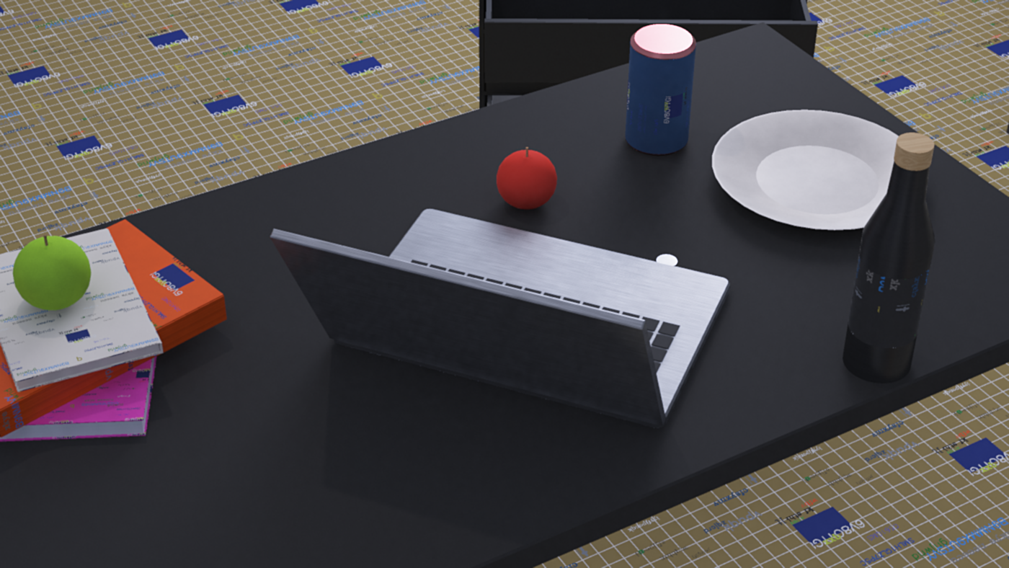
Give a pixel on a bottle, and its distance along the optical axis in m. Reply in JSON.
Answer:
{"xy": [892, 270], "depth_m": 1.456}

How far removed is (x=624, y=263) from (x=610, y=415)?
0.204 metres

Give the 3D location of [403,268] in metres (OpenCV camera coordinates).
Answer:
(-0.079, -0.012, 1.362)

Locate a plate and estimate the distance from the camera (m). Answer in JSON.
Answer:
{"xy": [807, 167], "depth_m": 1.789}

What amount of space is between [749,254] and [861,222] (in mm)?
116

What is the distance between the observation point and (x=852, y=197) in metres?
1.748

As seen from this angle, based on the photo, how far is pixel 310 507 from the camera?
1.407 meters

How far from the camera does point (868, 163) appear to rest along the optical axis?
5.886ft

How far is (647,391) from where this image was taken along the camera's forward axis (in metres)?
1.415

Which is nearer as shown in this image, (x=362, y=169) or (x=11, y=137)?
(x=362, y=169)

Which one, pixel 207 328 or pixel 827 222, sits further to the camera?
pixel 827 222

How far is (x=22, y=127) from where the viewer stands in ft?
11.703

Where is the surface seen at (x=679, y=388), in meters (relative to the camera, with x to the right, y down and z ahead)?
(0.151, 0.090, 1.509)

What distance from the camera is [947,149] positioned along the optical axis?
138.63 inches

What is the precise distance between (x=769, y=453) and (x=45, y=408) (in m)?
0.609

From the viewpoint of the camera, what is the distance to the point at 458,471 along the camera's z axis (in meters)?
1.441

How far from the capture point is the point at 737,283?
1642mm

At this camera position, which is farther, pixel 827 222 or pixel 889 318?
pixel 827 222

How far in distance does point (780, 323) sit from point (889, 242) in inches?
7.02
